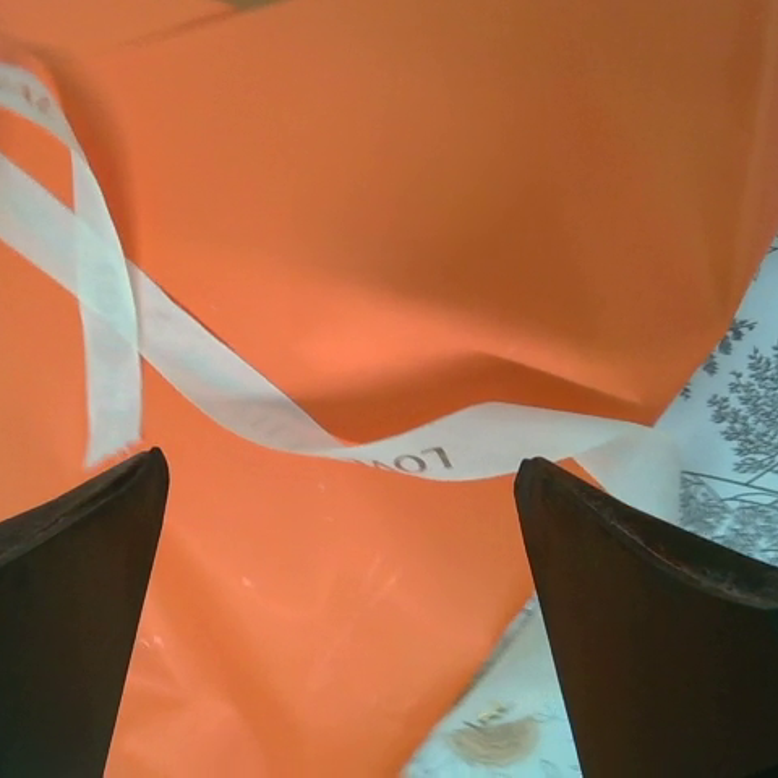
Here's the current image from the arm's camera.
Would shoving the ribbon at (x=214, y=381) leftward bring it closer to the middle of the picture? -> no
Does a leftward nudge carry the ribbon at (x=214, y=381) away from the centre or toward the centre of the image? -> away from the centre
